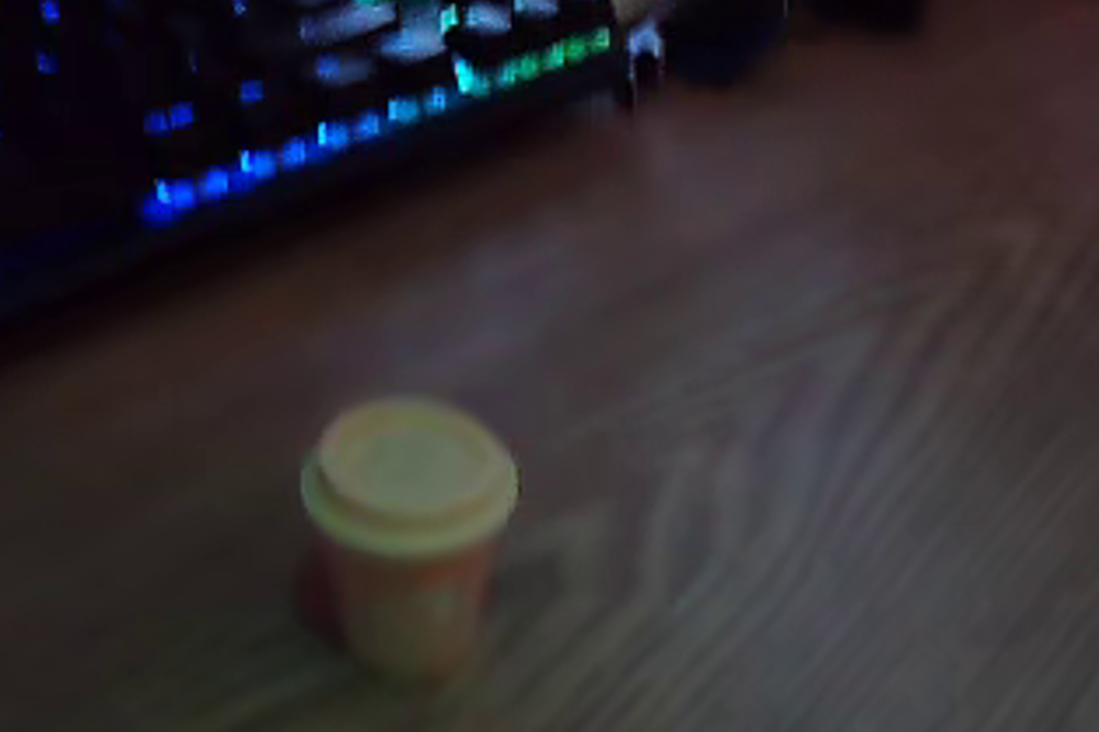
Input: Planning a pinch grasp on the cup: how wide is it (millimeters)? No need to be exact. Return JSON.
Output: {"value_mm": 32}
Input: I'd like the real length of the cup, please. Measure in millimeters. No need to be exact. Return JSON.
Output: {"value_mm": 48}
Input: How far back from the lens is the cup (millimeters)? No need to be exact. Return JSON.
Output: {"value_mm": 259}
